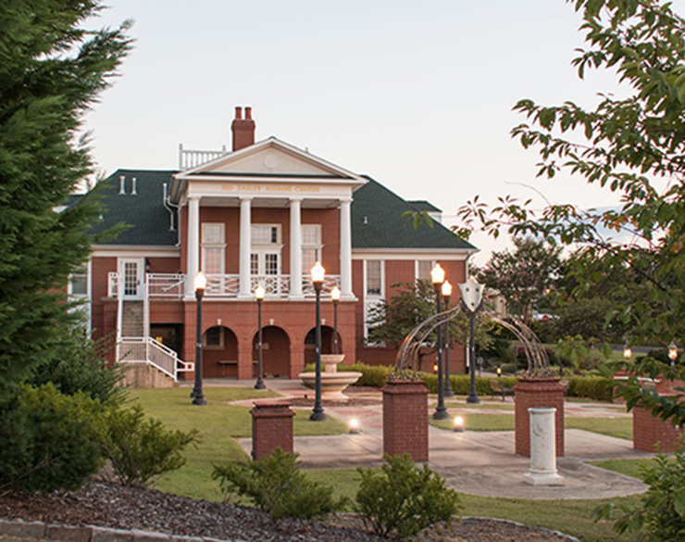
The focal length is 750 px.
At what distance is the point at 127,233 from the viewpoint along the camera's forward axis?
134 feet

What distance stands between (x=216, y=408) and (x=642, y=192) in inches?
682

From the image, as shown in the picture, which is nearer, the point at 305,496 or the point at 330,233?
the point at 305,496

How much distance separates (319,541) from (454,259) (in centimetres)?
3663

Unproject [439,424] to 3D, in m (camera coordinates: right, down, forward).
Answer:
(2.40, 3.81, 18.64)

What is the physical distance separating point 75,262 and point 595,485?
8.26m

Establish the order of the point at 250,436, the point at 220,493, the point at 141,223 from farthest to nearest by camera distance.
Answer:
the point at 141,223
the point at 250,436
the point at 220,493

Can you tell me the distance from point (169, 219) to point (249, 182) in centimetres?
817

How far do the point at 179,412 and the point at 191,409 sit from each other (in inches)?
33.2

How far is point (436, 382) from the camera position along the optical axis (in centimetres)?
3016

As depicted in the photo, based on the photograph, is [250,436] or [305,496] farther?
[250,436]

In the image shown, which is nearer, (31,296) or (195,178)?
(31,296)

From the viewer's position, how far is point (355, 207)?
148 feet

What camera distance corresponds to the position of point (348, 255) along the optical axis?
38.1m

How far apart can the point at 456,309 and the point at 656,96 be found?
1467 cm

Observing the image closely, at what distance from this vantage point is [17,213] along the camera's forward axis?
6457mm

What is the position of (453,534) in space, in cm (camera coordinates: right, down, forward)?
(115, 273, 782)

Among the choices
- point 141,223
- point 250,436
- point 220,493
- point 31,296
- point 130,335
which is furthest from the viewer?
point 141,223

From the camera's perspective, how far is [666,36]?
4.45 meters

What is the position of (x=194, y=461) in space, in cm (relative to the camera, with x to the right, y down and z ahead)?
(-236, 305, 1202)

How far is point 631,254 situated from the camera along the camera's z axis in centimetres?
475

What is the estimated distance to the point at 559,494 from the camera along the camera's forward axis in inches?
420

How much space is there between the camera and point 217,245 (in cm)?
3888
